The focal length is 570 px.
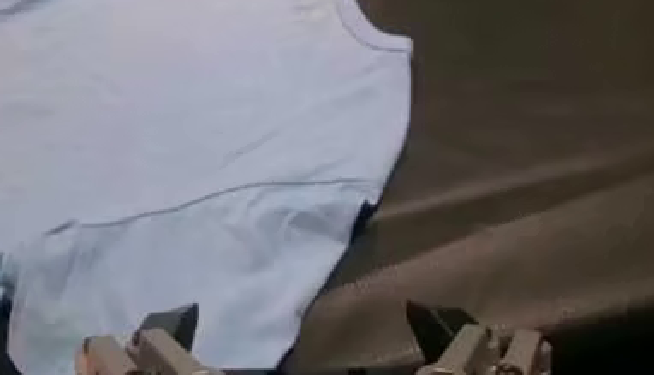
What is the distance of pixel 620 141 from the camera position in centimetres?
32.1

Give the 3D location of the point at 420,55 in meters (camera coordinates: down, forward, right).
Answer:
(-0.088, 0.383, 0.061)

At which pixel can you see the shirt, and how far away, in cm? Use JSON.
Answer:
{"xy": [71, 134], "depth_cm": 35.3}

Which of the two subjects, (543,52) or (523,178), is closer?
(523,178)

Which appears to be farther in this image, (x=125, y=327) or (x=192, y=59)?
(x=192, y=59)

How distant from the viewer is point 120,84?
385mm

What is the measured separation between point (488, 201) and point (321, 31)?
184mm

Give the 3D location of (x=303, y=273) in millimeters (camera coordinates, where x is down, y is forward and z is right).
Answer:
(41, 272, -12)

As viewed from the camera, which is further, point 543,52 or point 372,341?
point 543,52

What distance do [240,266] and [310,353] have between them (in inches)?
2.18

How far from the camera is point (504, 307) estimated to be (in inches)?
10.17

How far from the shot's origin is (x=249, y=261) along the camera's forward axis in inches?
10.87

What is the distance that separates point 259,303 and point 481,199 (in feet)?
0.42

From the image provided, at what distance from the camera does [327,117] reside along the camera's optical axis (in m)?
0.35

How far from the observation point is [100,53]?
1.347ft

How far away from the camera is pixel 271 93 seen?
0.37m

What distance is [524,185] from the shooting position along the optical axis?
304mm

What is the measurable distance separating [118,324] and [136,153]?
11.9 cm
